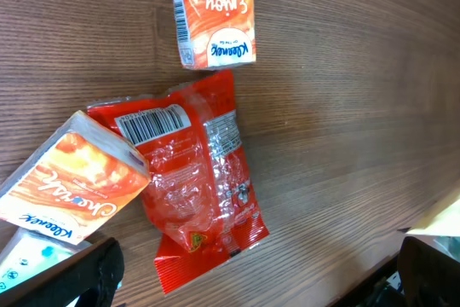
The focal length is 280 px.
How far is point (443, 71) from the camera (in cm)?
51.0
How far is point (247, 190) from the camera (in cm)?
24.8
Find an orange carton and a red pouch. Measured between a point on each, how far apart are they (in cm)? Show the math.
Orange carton: pixel (82, 177), depth ≈ 15.1 cm
Red pouch: pixel (180, 128), depth ≈ 18.9 cm
Difference in the image plane ≈ 5.3 cm
Depth difference = 18.9 - 15.1 = 3.8 cm
Total distance = sqrt(difference in the image plane^2 + depth difference^2) = sqrt(5.3^2 + 3.8^2) = 6.5 cm
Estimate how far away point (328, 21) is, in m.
0.294
